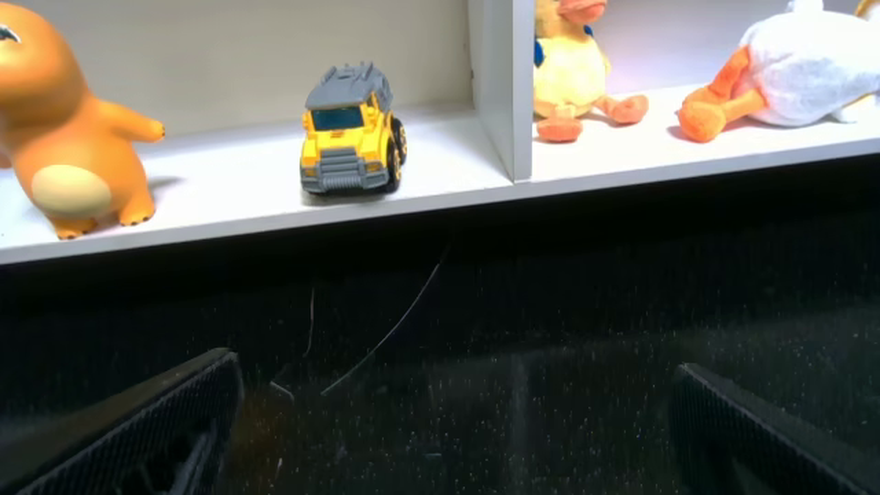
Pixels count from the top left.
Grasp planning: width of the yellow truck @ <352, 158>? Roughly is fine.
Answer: 7 cm
